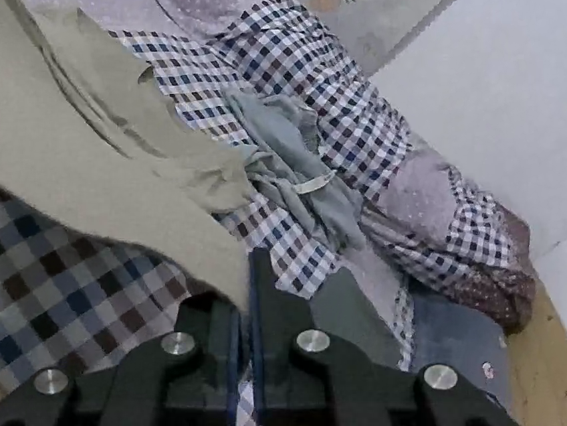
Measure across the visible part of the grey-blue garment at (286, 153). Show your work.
Physical size ≈ 45.9 cm
Endpoints: (254, 95), (339, 250)
Apparent size = √((339 − 254)² + (250 − 95)²) = 177 px
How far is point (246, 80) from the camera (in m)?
1.191
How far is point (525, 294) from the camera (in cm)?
101.7
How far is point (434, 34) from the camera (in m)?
1.416
